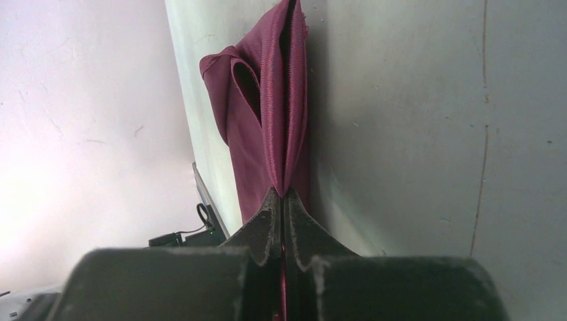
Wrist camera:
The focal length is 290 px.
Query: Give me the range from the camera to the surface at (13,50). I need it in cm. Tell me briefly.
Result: It's roughly 56.4 cm from the lens.
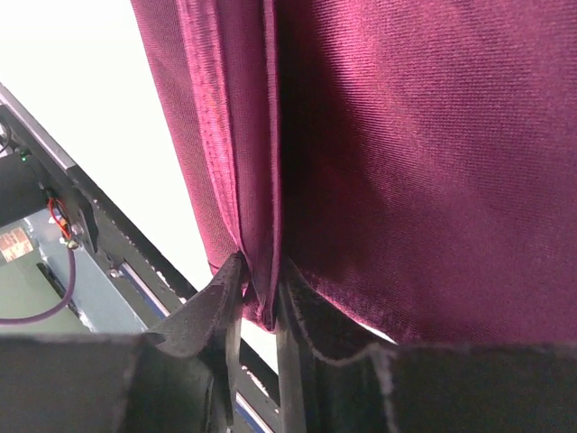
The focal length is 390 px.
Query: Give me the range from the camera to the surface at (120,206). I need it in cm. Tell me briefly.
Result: It's roughly 28.1 cm from the lens.
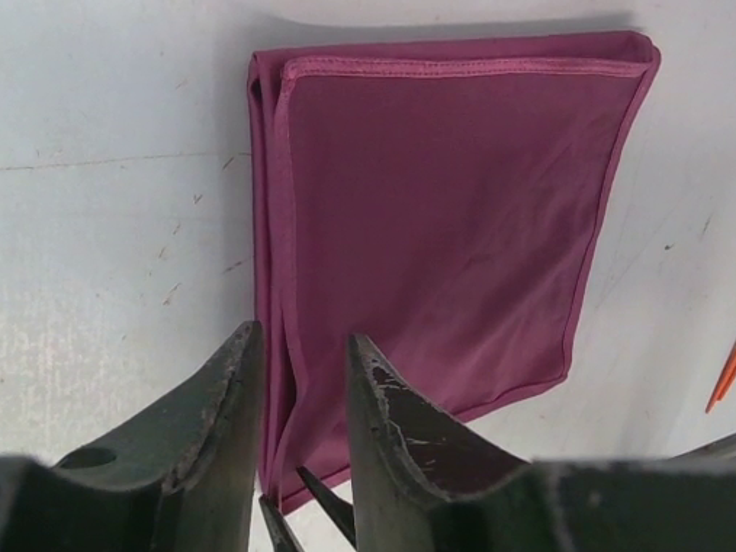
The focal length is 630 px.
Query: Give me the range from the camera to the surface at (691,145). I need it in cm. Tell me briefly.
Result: It's roughly 45.3 cm from the lens.
